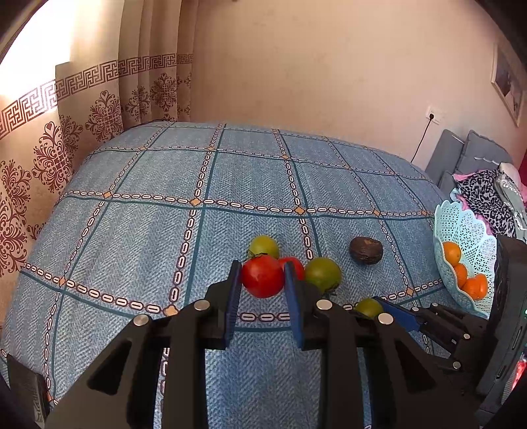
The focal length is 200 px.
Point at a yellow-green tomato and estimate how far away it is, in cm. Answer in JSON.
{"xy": [263, 245], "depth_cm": 18.1}
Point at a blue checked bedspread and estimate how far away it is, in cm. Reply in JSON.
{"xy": [148, 231], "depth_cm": 19.0}
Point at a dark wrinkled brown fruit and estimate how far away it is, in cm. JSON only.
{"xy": [366, 250], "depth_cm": 19.4}
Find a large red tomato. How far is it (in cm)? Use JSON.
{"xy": [263, 277], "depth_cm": 11.4}
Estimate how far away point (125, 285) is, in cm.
14.5
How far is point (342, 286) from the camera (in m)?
0.185
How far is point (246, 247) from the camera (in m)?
0.201
